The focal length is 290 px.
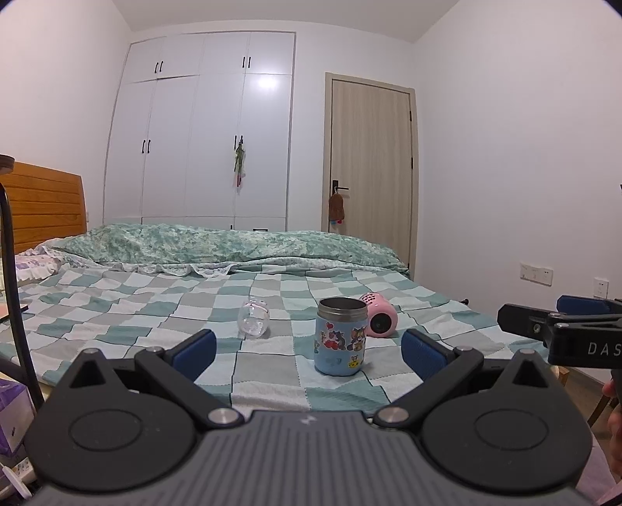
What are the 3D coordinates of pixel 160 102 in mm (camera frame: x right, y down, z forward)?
(-1260, -1308, 1964)

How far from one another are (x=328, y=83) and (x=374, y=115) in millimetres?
488

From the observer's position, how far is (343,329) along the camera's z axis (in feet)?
1.270

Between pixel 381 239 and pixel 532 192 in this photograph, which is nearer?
pixel 532 192

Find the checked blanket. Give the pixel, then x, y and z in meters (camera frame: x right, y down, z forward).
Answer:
(116, 311), at (-0.472, 0.131, 0.587)

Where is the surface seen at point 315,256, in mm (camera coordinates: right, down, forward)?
(21, -5, 1182)

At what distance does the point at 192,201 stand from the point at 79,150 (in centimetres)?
104.6

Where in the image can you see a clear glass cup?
(254, 318)

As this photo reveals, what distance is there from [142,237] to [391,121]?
2175 millimetres

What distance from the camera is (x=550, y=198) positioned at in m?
1.081

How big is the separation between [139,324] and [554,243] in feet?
5.534

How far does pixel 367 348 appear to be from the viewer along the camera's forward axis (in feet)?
1.573

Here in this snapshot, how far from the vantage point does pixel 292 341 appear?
50.6cm

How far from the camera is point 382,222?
2406 millimetres

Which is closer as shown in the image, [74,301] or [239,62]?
[74,301]

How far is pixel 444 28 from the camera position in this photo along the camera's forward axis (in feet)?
5.501

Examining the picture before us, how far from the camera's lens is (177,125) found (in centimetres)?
202.2

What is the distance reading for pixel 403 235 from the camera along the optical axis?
2.451 m

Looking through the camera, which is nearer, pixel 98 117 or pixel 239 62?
pixel 98 117
